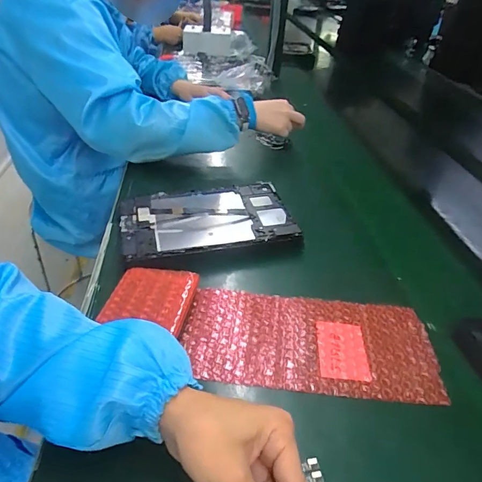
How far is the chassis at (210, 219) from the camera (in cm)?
55.9
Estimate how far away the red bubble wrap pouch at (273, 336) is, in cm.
41.7
